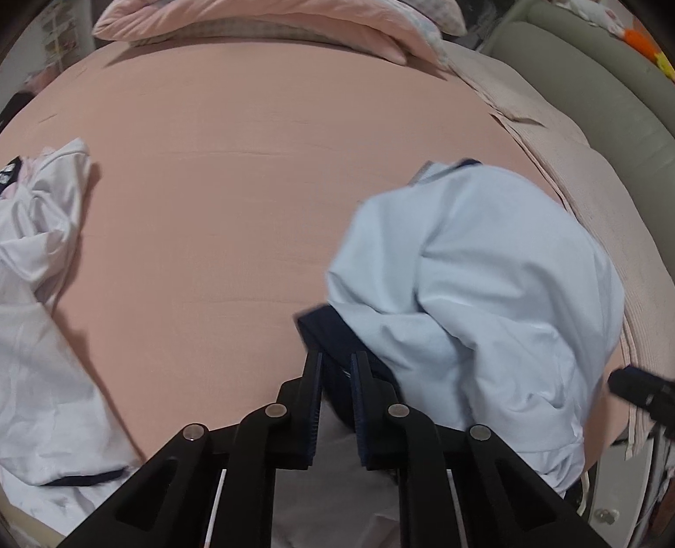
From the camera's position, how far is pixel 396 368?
14.9 cm

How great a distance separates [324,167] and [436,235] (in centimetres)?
12.8

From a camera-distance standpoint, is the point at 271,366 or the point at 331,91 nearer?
the point at 271,366

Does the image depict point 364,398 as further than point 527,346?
No

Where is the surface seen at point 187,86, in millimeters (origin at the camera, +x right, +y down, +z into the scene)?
(-228, -293, 294)

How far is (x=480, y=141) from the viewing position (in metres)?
0.36

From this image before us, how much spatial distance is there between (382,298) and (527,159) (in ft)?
1.58

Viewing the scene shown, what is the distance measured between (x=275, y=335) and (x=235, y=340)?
0.085 ft

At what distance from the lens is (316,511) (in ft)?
0.38

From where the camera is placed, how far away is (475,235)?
16.4cm

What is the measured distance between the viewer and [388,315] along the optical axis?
0.16 meters

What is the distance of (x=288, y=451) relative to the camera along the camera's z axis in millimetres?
64

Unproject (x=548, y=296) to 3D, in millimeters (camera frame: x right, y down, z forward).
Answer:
(143, 13, 142)

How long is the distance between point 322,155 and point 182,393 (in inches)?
9.43

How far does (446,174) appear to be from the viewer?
0.20 meters

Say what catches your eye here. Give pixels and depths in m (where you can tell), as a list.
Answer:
- bed (234,173): 0.222 m
- white garment (38,303)
- crumpled pale blue shirt (483,286): 0.155 m

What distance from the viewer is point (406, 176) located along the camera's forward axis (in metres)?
0.27

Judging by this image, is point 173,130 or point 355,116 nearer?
point 173,130
